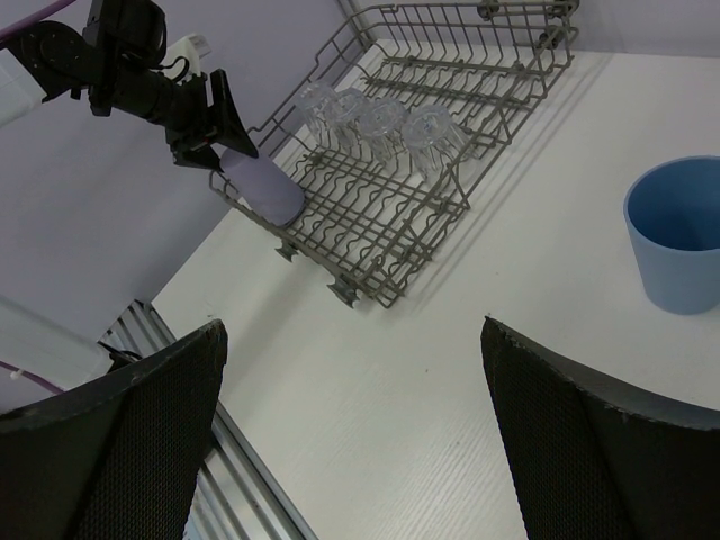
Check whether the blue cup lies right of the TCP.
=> yes
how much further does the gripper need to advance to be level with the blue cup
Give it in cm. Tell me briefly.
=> The blue cup: 19.6 cm.
